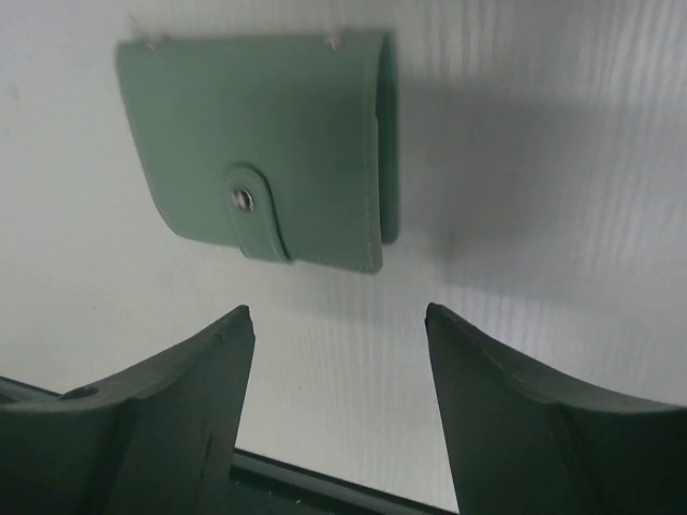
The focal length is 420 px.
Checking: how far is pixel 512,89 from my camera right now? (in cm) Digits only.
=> 12.8
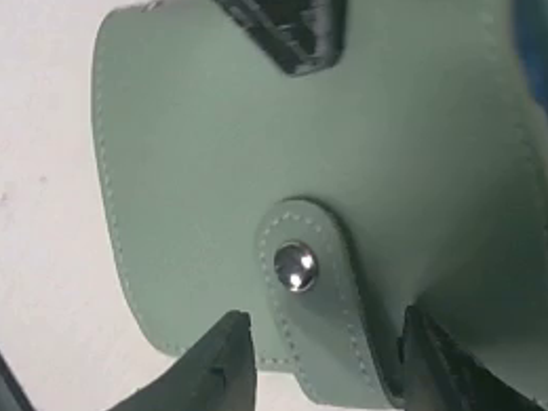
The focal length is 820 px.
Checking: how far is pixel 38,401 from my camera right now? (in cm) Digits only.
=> 26.0
